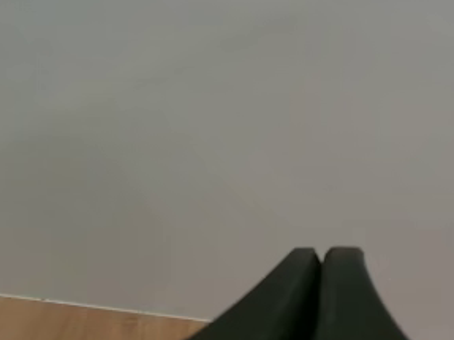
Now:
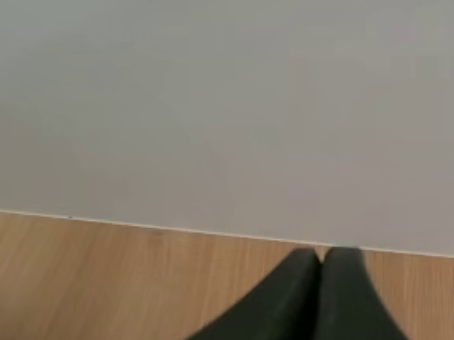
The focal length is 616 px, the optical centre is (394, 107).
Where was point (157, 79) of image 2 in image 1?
[142, 164]
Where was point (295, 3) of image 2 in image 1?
[282, 96]
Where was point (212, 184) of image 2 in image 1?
[191, 268]
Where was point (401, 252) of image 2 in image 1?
out of view
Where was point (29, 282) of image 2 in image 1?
out of view
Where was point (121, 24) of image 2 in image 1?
[111, 111]
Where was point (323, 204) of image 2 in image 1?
hidden
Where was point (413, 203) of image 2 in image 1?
[392, 291]
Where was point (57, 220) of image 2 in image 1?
[29, 302]
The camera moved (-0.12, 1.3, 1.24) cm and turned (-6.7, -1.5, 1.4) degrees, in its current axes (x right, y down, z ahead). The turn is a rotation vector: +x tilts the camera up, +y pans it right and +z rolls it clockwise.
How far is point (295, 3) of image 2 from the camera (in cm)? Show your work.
Same point in image 1: (282, 96)
Lens distortion: small
Without the rotation = (282, 96) rotated by (6.7, 1.5, -1.4) degrees = (297, 26)
Disparity in y = 26 − 3 = 23 px
Pixels from centre = 26 − 107 = -81 px
Depth = (focal length × move down − pixels from centre × move ahead) / disparity = (616 × 1.3 − (-81) × 1.24) / 23 = (800.8 − (-100.44)) / 23 = 901.24 / 23 = 39.2 cm
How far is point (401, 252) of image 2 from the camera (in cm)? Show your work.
Same point in image 1: out of view, so can't triangulate
Depth by eye ≈ 55.4 cm
